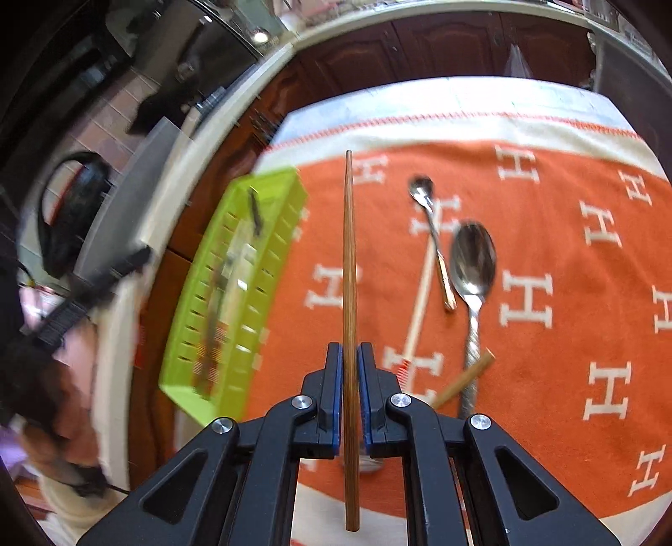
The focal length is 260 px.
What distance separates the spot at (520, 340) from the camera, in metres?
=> 0.161 metres
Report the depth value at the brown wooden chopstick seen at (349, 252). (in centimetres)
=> 14.8 centimetres
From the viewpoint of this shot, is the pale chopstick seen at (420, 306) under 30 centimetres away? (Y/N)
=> Y
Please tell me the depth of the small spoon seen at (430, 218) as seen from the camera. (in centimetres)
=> 22.7 centimetres
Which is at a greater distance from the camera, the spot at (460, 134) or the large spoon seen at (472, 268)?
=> the spot at (460, 134)
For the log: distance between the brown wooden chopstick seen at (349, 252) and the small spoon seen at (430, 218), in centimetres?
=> 11.9 centimetres
